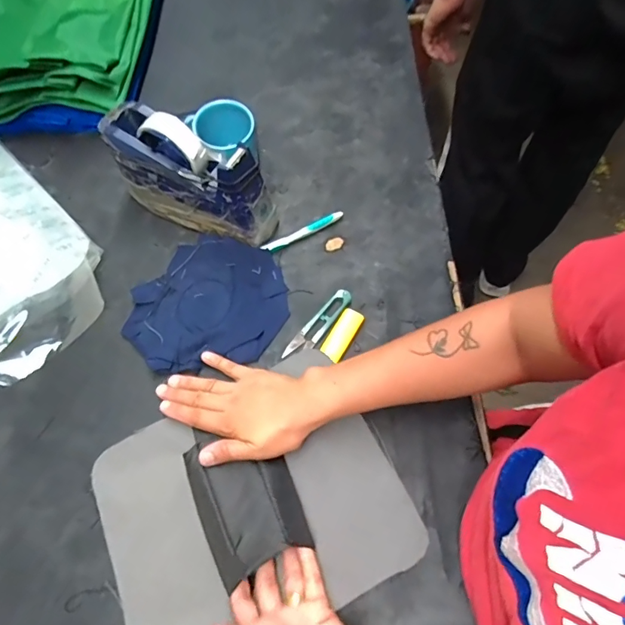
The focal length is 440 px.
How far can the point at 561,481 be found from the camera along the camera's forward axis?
220 mm

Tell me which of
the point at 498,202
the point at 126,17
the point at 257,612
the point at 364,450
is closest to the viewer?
the point at 257,612

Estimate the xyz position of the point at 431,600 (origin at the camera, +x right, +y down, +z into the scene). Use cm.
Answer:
(10.0, 24.1, 37.2)

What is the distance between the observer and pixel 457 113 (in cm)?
95.3

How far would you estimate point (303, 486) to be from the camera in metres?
0.42

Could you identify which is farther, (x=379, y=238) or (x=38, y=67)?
(x=38, y=67)

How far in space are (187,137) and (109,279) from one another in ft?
0.65

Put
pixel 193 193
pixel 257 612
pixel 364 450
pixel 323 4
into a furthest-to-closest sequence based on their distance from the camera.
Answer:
pixel 323 4, pixel 193 193, pixel 364 450, pixel 257 612

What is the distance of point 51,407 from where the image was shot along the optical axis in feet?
1.55

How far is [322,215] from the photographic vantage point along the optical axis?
1.888 feet

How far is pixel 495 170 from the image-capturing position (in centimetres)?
109.9

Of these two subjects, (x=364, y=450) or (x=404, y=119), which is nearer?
(x=364, y=450)

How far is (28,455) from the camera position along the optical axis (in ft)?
1.48

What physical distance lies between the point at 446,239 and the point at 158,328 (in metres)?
0.36

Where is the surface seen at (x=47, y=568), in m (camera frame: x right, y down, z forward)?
(-0.240, 0.232, 0.402)

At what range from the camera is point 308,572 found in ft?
1.21

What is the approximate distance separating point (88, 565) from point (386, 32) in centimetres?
84.9

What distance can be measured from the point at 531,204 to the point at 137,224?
103.5 cm

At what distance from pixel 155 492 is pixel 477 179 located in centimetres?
105.0

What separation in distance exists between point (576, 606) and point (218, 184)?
1.466 feet

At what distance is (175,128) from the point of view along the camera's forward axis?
491mm

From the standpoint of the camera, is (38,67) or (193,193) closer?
(193,193)

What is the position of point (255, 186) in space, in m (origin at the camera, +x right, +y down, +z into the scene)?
(-0.065, -0.143, 0.503)
